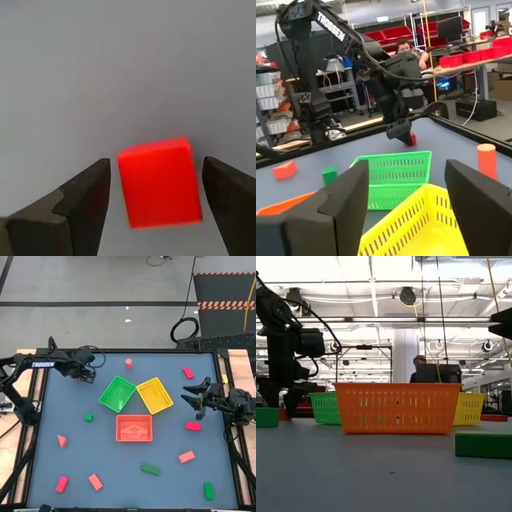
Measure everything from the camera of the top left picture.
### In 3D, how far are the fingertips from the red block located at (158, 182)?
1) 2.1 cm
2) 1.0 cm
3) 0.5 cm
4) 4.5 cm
1

